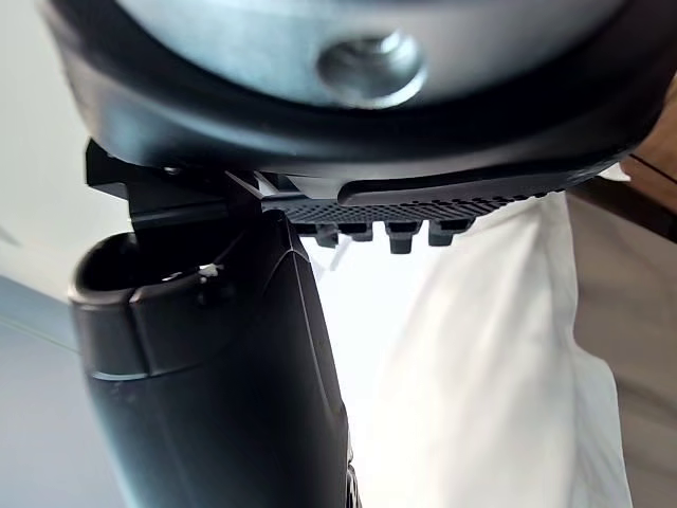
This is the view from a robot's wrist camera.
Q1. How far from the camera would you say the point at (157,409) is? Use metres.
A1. That's 0.055 metres.

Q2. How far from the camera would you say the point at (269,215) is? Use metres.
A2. That's 0.069 metres.

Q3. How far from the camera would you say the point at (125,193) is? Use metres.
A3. That's 0.063 metres.

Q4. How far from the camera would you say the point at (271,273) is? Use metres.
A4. That's 0.064 metres.

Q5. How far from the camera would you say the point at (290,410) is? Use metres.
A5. That's 0.064 metres.

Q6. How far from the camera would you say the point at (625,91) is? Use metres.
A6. That's 0.049 metres.

